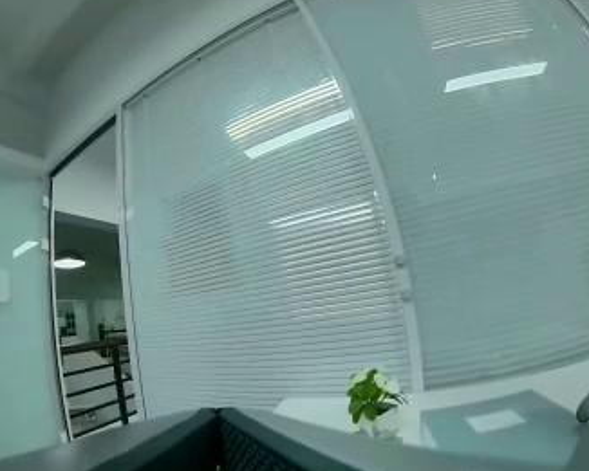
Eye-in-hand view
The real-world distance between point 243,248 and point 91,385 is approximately eighty-six inches.
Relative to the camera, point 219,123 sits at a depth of forty-three inches.
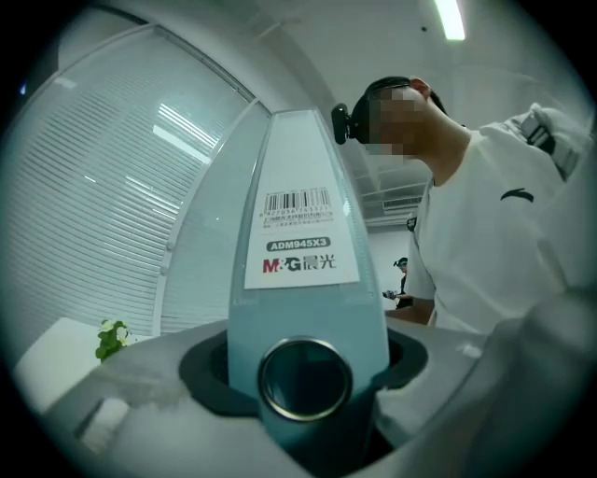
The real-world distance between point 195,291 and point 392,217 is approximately one hundred twenty-two inches.
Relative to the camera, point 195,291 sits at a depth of twenty-one inches.
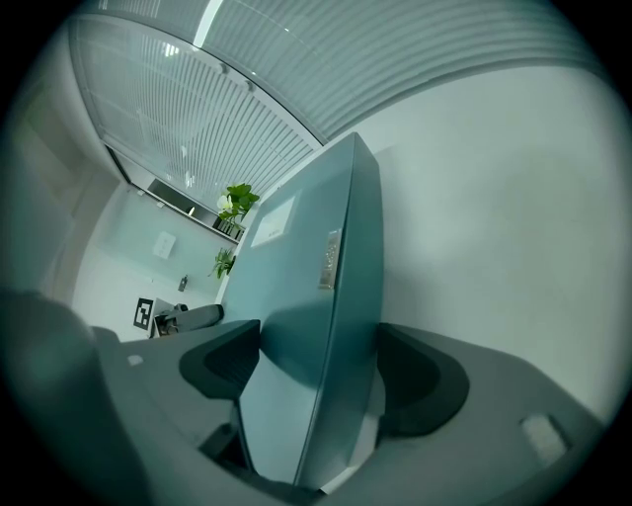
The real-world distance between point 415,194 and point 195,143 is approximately thirty-four inches.
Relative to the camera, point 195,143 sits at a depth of nineteen inches.
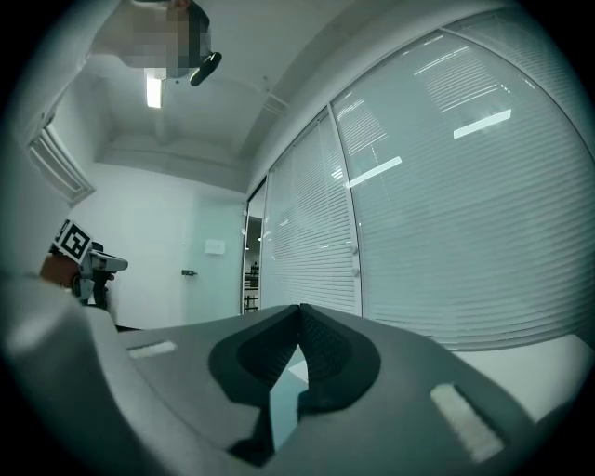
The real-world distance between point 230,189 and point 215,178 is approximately thirteen inches.
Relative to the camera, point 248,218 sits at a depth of ninety-three inches.
